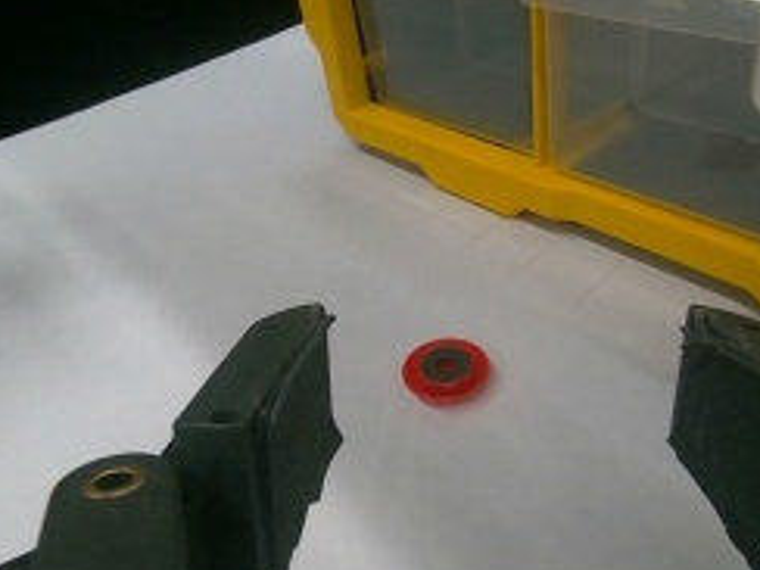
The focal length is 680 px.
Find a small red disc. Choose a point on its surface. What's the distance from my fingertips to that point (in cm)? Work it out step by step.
Where the fingertips would meet: at (504, 378), depth ≈ 11.2 cm
Small red disc: at (443, 372), depth ≈ 22.6 cm
Ahead = object depth - fingertip depth = 22.6 - 11.2 = 11.4 cm
Right of the fingertips ≈ -1.1 cm
Down from the fingertips ≈ 0.5 cm
Distance = √(ahead² + right² + down²) = √(11.4² + (-1.1)² + 0.5²) = 11.5 cm
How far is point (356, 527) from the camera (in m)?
0.191
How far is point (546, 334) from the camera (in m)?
0.243
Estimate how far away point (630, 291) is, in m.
0.256
